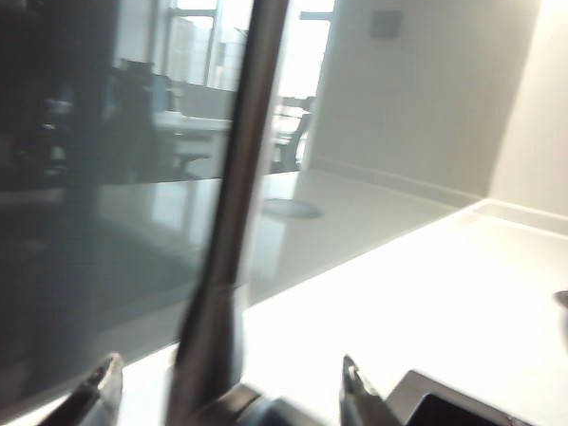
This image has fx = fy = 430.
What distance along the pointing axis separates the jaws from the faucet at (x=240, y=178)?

12.1 cm

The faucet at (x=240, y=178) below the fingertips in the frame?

no

